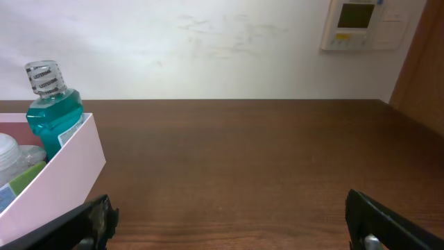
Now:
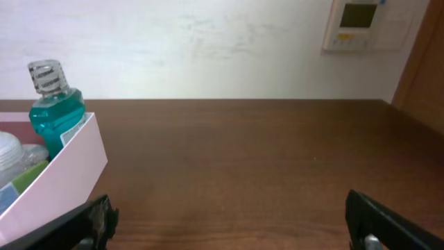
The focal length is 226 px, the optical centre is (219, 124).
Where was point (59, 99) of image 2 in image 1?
[56, 100]
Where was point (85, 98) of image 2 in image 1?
[84, 99]
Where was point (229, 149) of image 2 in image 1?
[227, 149]
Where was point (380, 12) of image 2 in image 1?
[377, 13]
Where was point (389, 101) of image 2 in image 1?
[387, 101]
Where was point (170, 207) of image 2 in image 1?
[168, 208]
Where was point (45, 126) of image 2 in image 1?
[43, 127]
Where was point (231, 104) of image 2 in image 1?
[229, 104]
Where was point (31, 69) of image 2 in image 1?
[28, 70]
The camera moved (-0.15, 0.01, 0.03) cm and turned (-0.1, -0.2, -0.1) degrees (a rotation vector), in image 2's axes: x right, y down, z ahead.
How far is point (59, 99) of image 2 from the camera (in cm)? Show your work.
Match in image 1: (56, 100)
Lens distortion: small
Without the rotation = (56, 100) rotated by (0.1, 0.2, 0.1) degrees = (57, 99)
Shift in x = 57 - 59 = -2 px, too small to triangulate
Depth ~ 26.8 cm
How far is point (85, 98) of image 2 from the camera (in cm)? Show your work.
Match in image 1: (84, 99)
Lens distortion: small
Without the rotation = (84, 99) rotated by (0.1, 0.2, 0.1) degrees = (85, 98)
Shift in x = 85 - 85 = 0 px, too small to triangulate
Depth ~ 60.1 cm
